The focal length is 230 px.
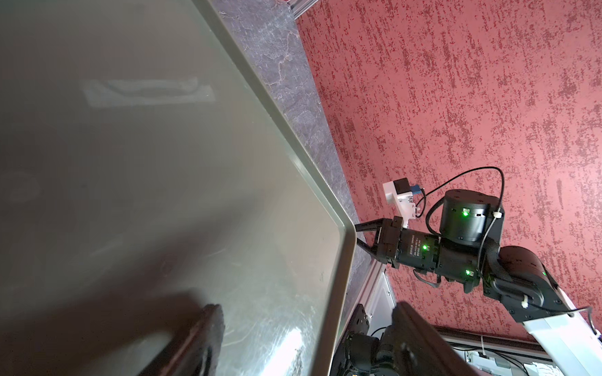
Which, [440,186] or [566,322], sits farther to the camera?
[440,186]

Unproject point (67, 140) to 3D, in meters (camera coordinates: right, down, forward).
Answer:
(-0.075, -0.015, 0.075)

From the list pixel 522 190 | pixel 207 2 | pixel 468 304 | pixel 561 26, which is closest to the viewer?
pixel 207 2

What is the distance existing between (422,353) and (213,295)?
8.3 centimetres

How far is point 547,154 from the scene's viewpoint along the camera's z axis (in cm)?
47.4

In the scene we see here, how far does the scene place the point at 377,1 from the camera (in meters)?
0.543

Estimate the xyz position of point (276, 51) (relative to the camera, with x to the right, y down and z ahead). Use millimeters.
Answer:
(-55, -291, 517)

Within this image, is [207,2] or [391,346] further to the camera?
[391,346]

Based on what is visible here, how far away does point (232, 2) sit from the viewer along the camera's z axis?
1.418 feet

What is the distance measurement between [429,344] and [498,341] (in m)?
0.864

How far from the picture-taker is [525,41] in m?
0.438

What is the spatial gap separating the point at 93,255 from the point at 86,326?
0.020 metres

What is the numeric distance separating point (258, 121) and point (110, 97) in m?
0.069

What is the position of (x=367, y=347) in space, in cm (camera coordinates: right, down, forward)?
(14.1, 31.5, 48.7)

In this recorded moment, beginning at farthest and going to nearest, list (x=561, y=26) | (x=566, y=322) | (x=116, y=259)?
1. (x=561, y=26)
2. (x=566, y=322)
3. (x=116, y=259)

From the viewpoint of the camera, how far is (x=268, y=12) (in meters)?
0.515

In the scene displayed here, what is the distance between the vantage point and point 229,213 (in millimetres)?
115

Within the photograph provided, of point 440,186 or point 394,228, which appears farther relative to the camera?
point 440,186

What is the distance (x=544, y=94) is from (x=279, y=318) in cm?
64.3

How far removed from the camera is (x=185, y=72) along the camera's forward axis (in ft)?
0.355

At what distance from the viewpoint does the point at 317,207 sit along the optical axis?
17.2 centimetres

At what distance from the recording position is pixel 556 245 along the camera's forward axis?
0.517m

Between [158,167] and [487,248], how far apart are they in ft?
1.313
